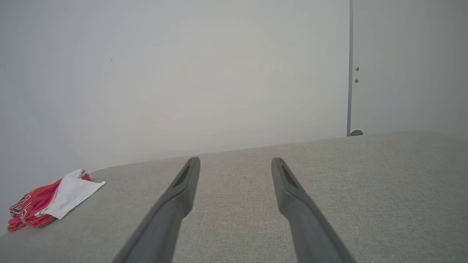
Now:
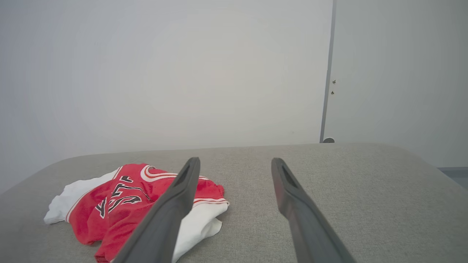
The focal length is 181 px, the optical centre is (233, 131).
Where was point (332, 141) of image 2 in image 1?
[361, 133]
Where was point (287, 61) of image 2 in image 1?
[304, 52]
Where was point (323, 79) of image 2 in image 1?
[345, 67]
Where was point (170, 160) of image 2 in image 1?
hidden
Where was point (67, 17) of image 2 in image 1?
[82, 36]
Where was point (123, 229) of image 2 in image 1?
hidden
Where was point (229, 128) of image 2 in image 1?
[247, 129]
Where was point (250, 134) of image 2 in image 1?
[270, 133]
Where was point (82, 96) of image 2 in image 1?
[104, 110]
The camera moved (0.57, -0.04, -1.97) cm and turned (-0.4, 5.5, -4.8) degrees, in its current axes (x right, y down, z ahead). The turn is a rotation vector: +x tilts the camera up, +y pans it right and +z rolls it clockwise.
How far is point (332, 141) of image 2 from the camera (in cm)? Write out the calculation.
Same point in image 1: (361, 133)
Lens distortion: small
Corrected for the turn = (361, 133) rotated by (0.4, -5.5, 4.8) degrees = (336, 141)
Disparity in x = 336 - 332 = 4 px, too small to triangulate
Depth ≈ 68.7 cm
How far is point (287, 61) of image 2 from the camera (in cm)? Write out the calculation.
Same point in image 1: (304, 52)
Lens distortion: small
Corrected for the turn = (304, 52) rotated by (0.4, -5.5, 4.8) degrees = (291, 59)
Disparity in x = 291 - 287 = 4 px, too small to triangulate
Depth ≈ 57.8 cm
